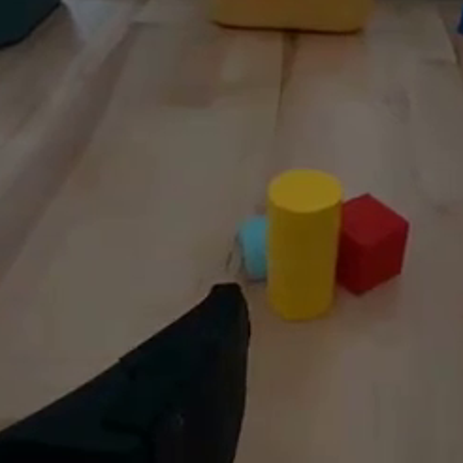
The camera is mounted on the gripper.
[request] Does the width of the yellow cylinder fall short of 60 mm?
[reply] Yep
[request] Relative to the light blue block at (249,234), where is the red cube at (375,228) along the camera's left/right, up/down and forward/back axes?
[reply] Right 56 mm; up 3 mm; back 13 mm
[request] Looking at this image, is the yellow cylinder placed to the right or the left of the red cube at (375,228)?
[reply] Left
